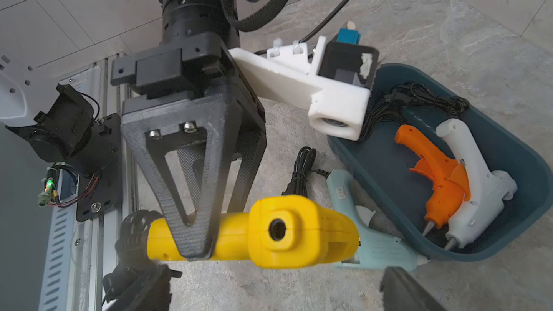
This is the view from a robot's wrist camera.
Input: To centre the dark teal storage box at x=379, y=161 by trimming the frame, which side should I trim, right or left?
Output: Left.
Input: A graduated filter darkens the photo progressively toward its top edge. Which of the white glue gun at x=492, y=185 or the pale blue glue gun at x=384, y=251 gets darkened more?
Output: The white glue gun.
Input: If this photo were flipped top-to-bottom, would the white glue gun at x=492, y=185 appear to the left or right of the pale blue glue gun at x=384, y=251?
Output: Right.
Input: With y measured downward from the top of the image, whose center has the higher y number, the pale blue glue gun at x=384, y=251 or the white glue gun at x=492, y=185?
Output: The pale blue glue gun.
